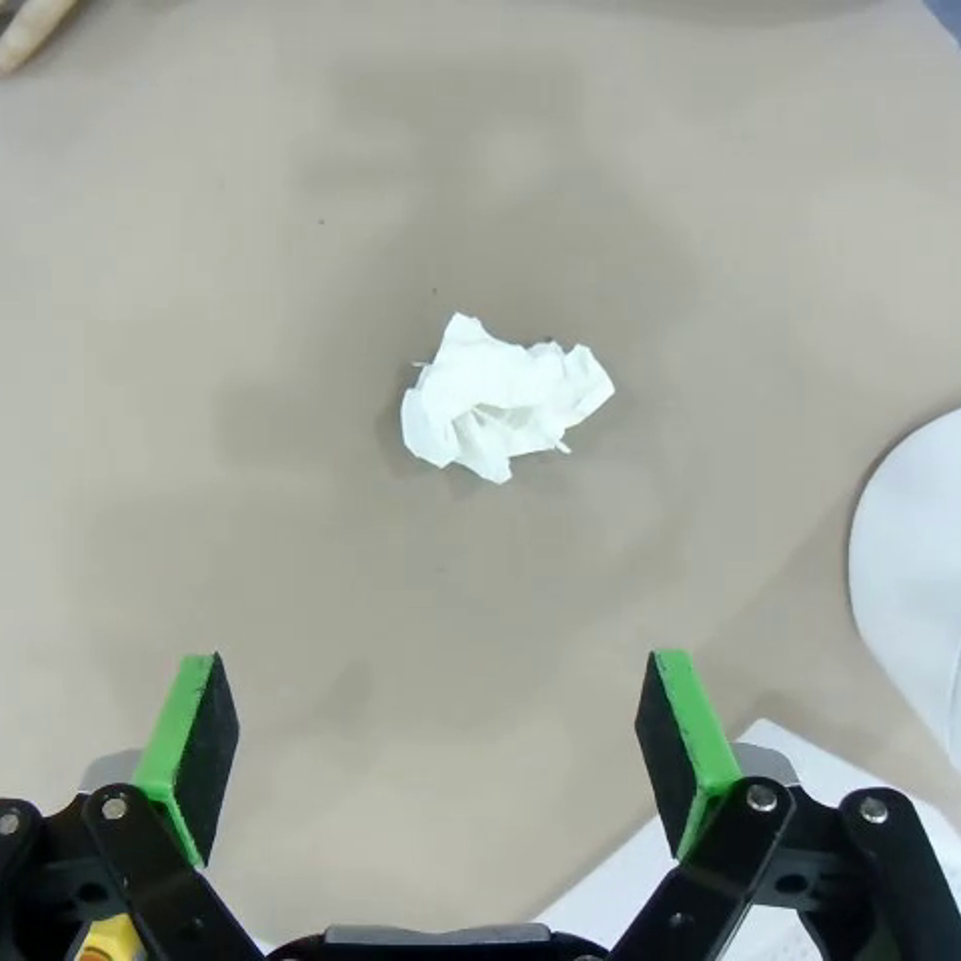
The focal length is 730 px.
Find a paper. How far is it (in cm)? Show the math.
Location: (505, 393)
Endpoints: (484, 480), (522, 347)
Size in the image = sqrt((522 - 484)^2 + (480 - 347)^2) = 138 px
Actual size ≈ 4.8 cm
Depth = focal length * actual size / size in the image = 730 * 4.8 / 138 = 25.4 cm
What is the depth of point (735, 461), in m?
0.28
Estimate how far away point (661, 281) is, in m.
0.24
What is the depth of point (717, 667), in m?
0.32
